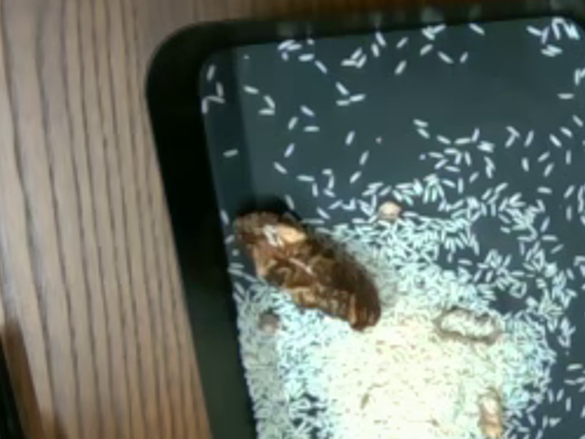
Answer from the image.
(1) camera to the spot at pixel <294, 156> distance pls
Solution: Approximately 0.336 meters
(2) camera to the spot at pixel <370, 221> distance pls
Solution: Approximately 0.338 meters
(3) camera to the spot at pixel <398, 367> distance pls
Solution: Approximately 0.354 meters
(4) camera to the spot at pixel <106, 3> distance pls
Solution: Approximately 0.333 meters
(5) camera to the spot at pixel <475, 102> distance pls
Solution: Approximately 0.320 meters
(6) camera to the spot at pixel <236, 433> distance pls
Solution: Approximately 0.374 meters
